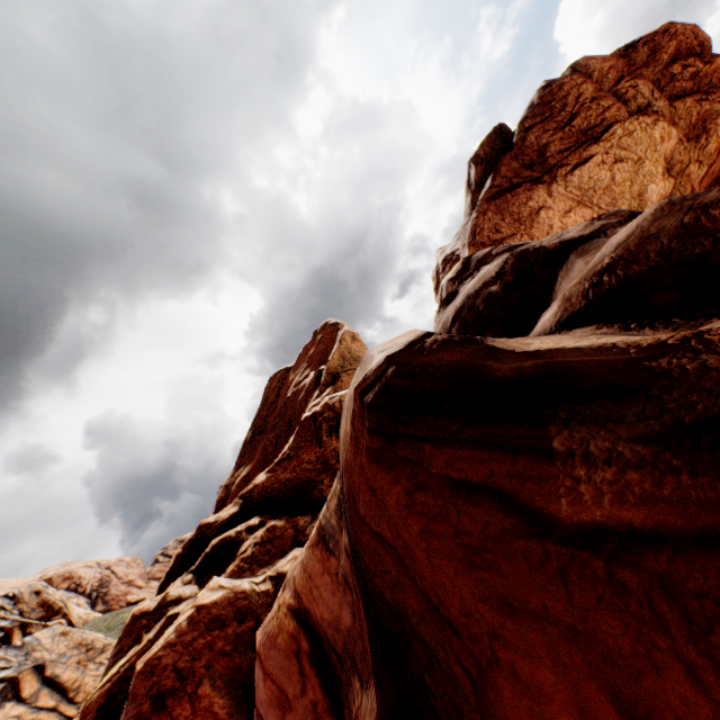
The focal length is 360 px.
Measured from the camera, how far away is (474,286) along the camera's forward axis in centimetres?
790

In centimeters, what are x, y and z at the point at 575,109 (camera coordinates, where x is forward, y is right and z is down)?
(2389, 1430, -1661)

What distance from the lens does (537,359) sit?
327 centimetres

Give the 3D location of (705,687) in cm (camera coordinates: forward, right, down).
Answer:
(174, 167, 158)

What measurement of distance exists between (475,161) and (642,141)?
483 inches

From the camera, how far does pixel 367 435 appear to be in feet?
12.7

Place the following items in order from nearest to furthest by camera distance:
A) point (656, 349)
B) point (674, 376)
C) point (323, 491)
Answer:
point (674, 376) → point (656, 349) → point (323, 491)

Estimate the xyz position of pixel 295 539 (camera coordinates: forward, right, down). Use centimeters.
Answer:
(1318, -237, 657)

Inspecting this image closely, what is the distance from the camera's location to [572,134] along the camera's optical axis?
2403cm

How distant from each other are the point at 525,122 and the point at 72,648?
52449mm

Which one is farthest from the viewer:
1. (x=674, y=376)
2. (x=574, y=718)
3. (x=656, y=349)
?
(x=656, y=349)

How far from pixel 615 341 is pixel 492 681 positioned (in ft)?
8.96

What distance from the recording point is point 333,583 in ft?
20.0

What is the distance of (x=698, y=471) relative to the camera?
2123mm

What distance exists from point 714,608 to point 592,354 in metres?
1.79

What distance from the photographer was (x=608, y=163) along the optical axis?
22.5 m

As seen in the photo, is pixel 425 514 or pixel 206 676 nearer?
pixel 425 514

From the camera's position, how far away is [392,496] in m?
3.35

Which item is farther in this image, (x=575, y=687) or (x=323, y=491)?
(x=323, y=491)

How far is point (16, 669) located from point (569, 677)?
36.4m

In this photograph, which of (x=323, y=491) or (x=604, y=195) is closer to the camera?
(x=323, y=491)

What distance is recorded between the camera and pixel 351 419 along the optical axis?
4.91 meters

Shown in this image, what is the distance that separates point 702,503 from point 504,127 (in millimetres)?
36421
